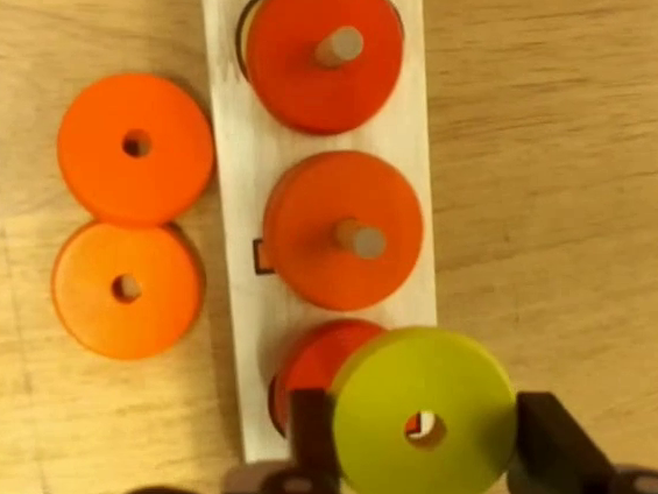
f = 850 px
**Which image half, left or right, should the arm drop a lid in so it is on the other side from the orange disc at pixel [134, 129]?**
right

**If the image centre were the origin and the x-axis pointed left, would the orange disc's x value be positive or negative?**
positive

